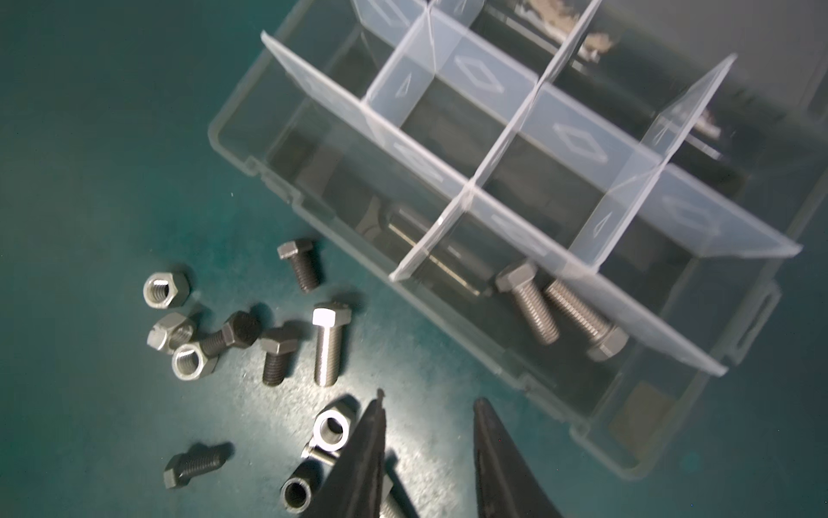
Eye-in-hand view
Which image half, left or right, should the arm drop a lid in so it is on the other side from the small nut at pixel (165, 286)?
right
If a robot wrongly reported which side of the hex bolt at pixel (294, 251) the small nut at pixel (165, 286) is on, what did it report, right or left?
right
